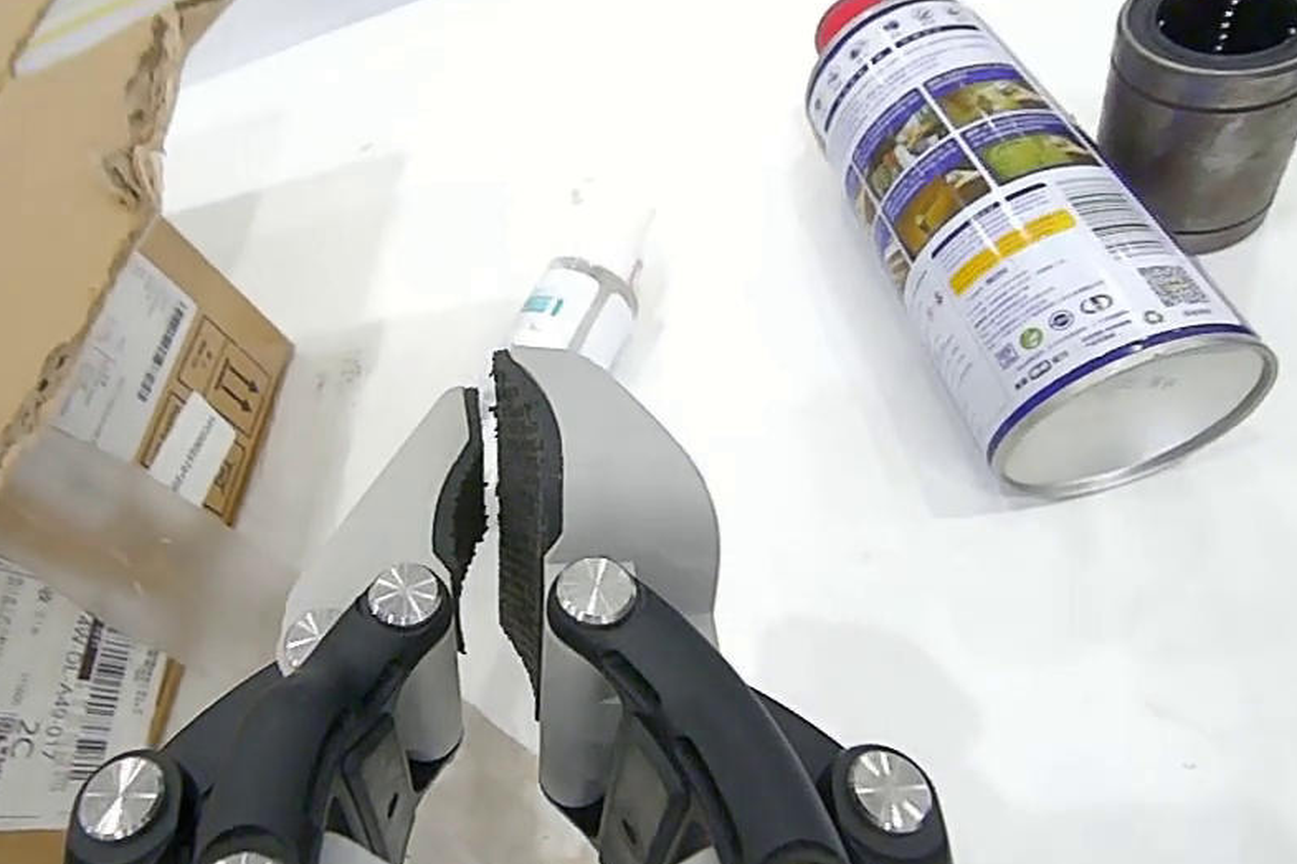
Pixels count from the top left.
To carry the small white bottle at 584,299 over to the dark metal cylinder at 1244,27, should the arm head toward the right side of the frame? Yes.
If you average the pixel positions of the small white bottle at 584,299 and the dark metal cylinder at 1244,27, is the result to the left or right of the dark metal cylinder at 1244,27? Left.
